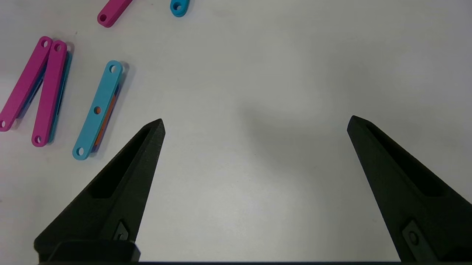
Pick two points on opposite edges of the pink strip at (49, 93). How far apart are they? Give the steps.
Physical size ≈ 12.8 cm
Edge pixels: (38, 146), (60, 41)
Size in pixels = sqrt((60 - 38)^2 + (146 - 41)^2) = 107 px
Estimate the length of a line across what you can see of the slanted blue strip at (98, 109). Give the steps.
Physical size ≈ 11.7 cm
Edge pixels: (79, 159), (117, 61)
Size in pixels = sqrt((117 - 79)^2 + (159 - 61)^2) = 105 px
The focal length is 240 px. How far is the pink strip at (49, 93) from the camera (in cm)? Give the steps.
Depth = focal length * physical size / size in pixels = 240 * 12.8 / 107 = 28.7 cm
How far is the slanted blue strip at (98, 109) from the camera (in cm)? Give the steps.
Depth = focal length * physical size / size in pixels = 240 * 11.7 / 105 = 26.7 cm
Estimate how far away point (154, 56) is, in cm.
27.3
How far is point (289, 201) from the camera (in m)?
0.232
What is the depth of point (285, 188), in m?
0.234
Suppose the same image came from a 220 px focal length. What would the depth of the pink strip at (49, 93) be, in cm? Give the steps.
Depth = focal length * physical size / size in pixels = 220 * 12.8 / 107 = 26.3 cm
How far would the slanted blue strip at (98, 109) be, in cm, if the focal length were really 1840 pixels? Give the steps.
Depth = focal length * physical size / size in pixels = 1840 * 11.7 / 105 = 205.0 cm
